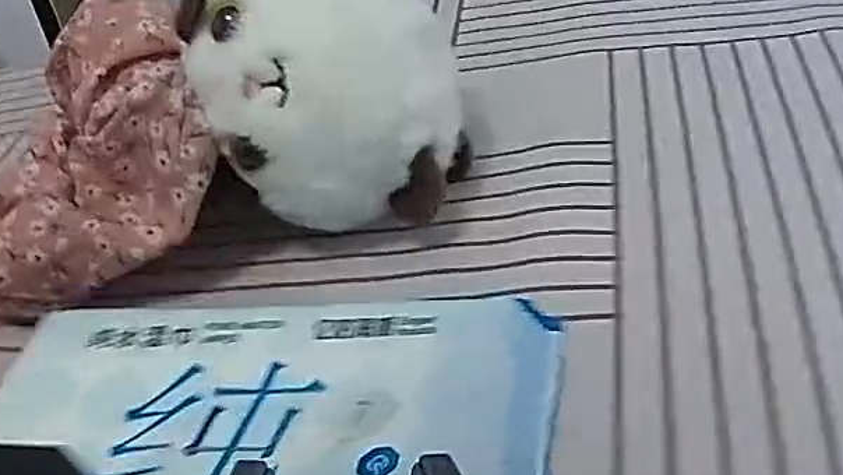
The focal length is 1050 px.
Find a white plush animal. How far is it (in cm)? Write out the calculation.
Location: (320, 63)
Endpoints: (204, 112), (453, 57)
Apparent size = √((453 - 204)² + (112 - 57)²) = 255 px
Actual size ≈ 6.3 cm
Distance = focal length × actual size / apparent size = 1050 × 6.3 / 255 = 25.9 cm
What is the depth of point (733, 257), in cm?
22.8
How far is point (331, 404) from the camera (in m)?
0.19
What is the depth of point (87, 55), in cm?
30.2
